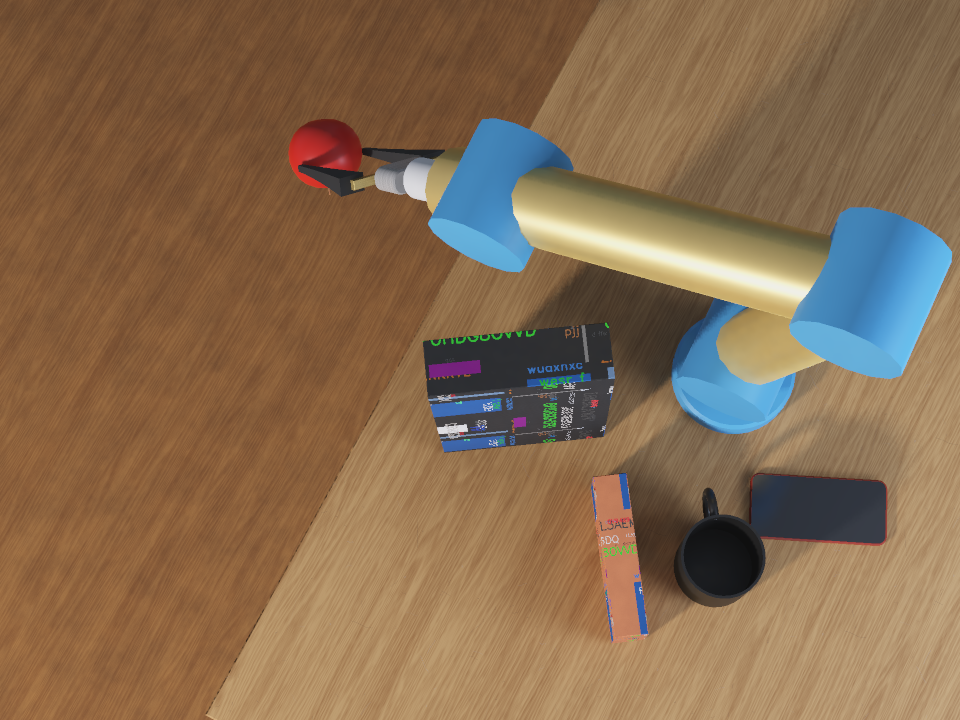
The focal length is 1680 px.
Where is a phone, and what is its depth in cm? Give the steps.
Pixel: (818, 509)
Edge pixels: (749, 505), (886, 513)
Size in pixels = √((886 - 749)² + (513 - 505)²) = 137 px
True size ≈ 15.4 cm
Depth = focal length × true size / size in pixels = 1680 × 15.4 / 137 = 188.8 cm
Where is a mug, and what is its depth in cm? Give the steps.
Pixel: (719, 557)
Edge pixels: (700, 604), (739, 518)
Size in pixels = √((739 - 700)² + (604 - 518)²) = 94 px
True size ≈ 10.3 cm
Depth = focal length × true size / size in pixels = 1680 × 10.3 / 94 = 184.1 cm
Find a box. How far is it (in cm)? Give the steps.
Pixel: (520, 386)
Edge pixels: (428, 397), (614, 378)
Size in pixels = √((614 - 428)² + (397 - 378)²) = 187 px
True size ≈ 18.4 cm
Depth = focal length × true size / size in pixels = 1680 × 18.4 / 187 = 165.3 cm
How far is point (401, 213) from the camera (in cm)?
294.3
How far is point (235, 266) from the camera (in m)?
2.931
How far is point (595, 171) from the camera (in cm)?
201.7
